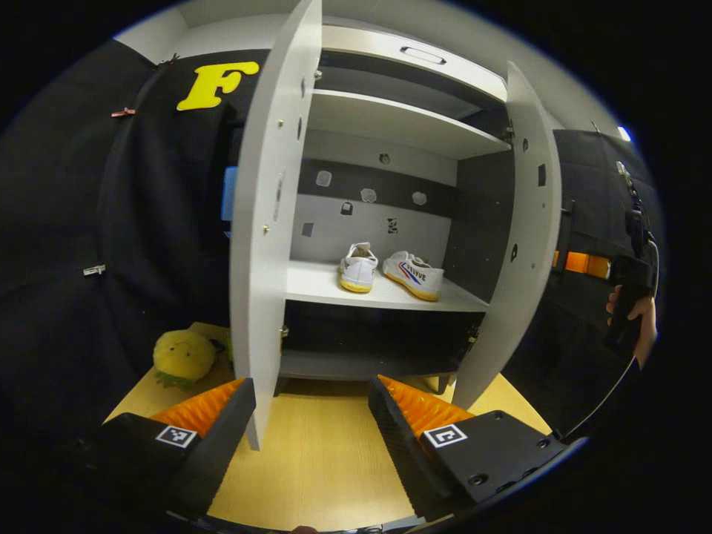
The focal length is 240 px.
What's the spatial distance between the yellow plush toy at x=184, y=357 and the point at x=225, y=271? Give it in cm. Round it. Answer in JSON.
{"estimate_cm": 38}
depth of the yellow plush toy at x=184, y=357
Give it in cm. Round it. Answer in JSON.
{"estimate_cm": 43}
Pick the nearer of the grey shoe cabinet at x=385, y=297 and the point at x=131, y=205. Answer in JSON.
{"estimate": "grey shoe cabinet at x=385, y=297"}
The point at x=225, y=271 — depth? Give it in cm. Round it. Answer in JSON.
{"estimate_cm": 72}
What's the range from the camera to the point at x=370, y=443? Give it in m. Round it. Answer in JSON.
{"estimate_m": 0.38}
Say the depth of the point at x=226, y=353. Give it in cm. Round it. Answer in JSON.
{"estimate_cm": 58}
